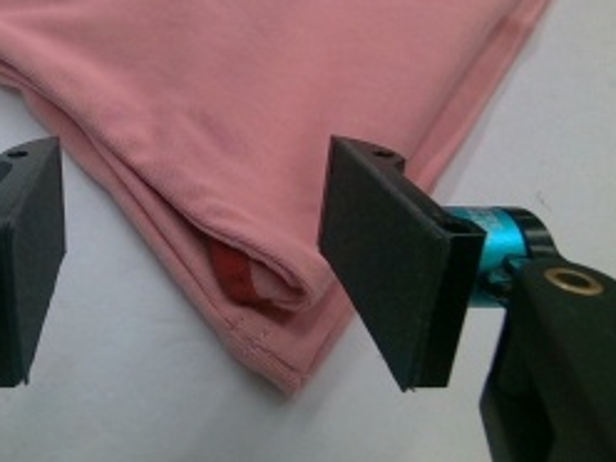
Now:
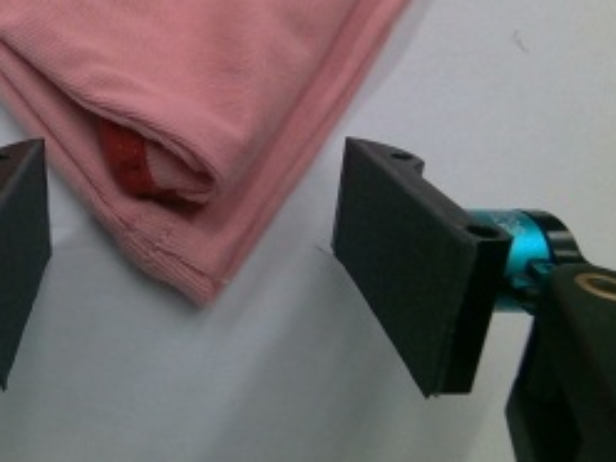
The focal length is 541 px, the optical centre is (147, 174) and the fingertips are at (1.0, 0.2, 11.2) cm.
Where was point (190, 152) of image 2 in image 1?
[288, 271]
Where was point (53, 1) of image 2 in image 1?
[178, 147]
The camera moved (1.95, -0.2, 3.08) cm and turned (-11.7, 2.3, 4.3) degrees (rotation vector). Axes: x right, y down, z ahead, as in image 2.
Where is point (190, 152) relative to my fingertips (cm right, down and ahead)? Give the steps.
In image 1: (288, 271)
Lens distortion: small
Corrected for the turn = (288, 271) rotated by (11.7, -2.3, -4.3) degrees = (266, 149)
Parallax in x = 266 - 190 = 76 px
Pixels from centre = 266 - 147 = 119 px
Depth = (focal length · move right - pixels from centre · move ahead) / parallax = (541 · 1.95 - 119 · 3.08) / 76 = (1054.95 - 366.52) / 76 = 688.43 / 76 = 9.1 cm
Right of the camera = (x - centre x) · depth / focal length = (190 - 147) · 9.1 / 541 = 0.7 cm
Down from the camera = (y - centre y) · depth / focal length = (152 - 174) · 9.1 / 541 = -0.4 cm
Offset = (right, down, depth) - fingertips = (0.7, -0.4, 9.1) - (1.0, 0.2, 11.2) = (-0.3, -0.6, -2.1) cm
Between the fingers? maybe
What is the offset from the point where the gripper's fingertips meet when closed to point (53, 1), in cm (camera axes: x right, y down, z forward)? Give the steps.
In image 1: (178, 147)
Lens distortion: small
Corrected for the turn = (178, 147) rotated by (11.7, -2.3, -4.3) degrees = (150, 32)
Parallax in x = 150 - 53 = 97 px
Pixels from centre = 150 - 147 = 3 px
Depth = (focal length · move right - pixels from centre · move ahead) / parallax = (541 · 1.95 - 3 · 3.08) / 97 = (1054.95 - 9.24) / 97 = 1045.71 / 97 = 10.8 cm
Right of the camera = (x - centre x) · depth / focal length = (53 - 147) · 10.8 / 541 = -1.9 cm
Down from the camera = (y - centre y) · depth / focal length = (1 - 174) · 10.8 / 541 = -3.5 cm
Offset = (right, down, depth) - fingertips = (-1.9, -3.5, 10.8) - (1.0, 0.2, 11.2) = (-2.9, -3.7, -0.4) cm
Between the fingers? no
